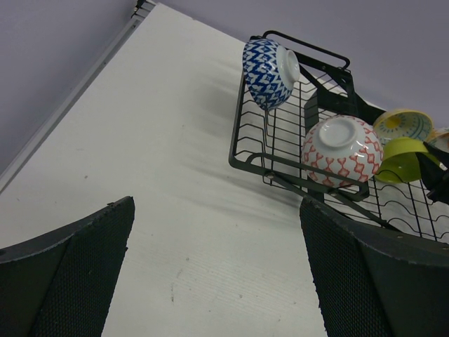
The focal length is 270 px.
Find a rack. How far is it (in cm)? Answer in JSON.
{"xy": [257, 142], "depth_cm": 52.5}
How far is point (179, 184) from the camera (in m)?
0.44
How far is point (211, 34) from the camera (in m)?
0.64
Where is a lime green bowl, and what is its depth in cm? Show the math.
Pixel: (400, 168)
Endpoints: (380, 180), (423, 145)
Size in the image = sqrt((423 - 380)^2 + (180 - 145)^2) = 55 px
Real size: about 10.0 cm
Distance from the camera = focal length * real size / size in the image = 270 * 10.0 / 55 = 49.1 cm
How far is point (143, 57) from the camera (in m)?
0.55
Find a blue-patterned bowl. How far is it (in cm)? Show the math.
Pixel: (270, 66)
Endpoints: (267, 39), (276, 107)
Size in the image = sqrt((276 - 267)^2 + (107 - 39)^2) = 69 px
Real size: about 9.9 cm
Distance from the camera = focal length * real size / size in the image = 270 * 9.9 / 69 = 38.7 cm
